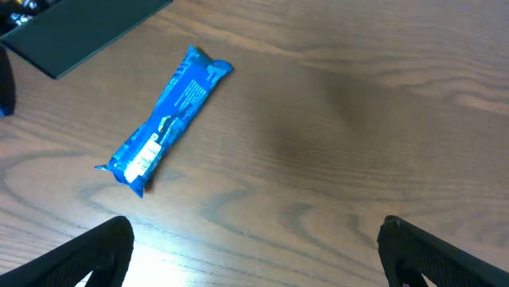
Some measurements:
So is the blue packet at (133, 163) left of the fingers, or right of them? Left.
Along the approach direction, how far must the gripper still advance to reach the blue packet at (133, 163), in cm? 16.1 cm.
